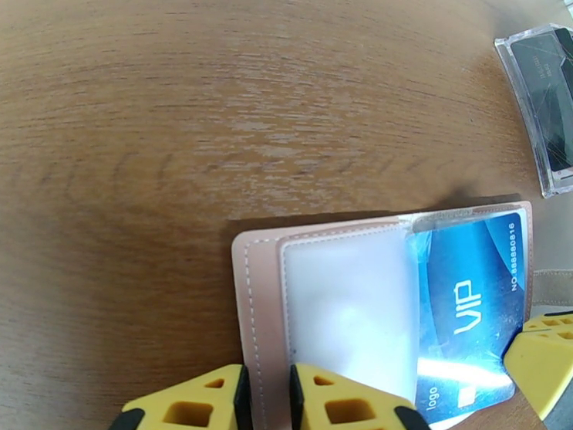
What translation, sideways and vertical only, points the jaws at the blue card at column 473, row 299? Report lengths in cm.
6.9 centimetres to the right and 1.2 centimetres up should do it.

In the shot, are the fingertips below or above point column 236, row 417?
In the shot, the fingertips are above point column 236, row 417.

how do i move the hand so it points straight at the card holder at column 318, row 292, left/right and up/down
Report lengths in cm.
1.0 centimetres to the right and 2.1 centimetres up.

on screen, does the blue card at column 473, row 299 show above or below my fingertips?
The blue card at column 473, row 299 appears above the fingertips in the picture.

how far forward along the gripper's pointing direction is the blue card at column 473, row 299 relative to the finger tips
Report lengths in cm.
1.3 centimetres along the approach axis.

